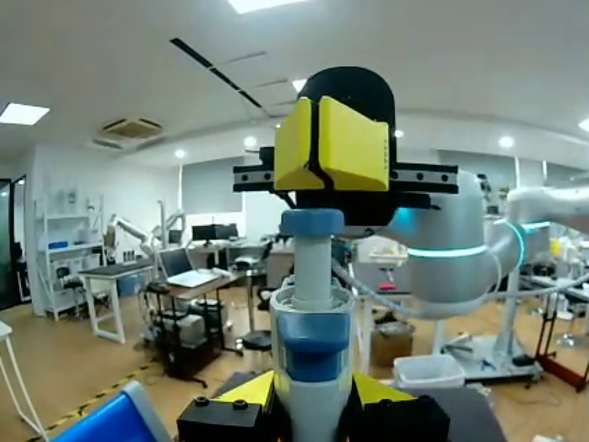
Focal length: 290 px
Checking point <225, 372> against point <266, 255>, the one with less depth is point <225, 372>.
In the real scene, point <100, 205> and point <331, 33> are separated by 14 feet, point to point.
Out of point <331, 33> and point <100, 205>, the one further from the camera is point <100, 205>.
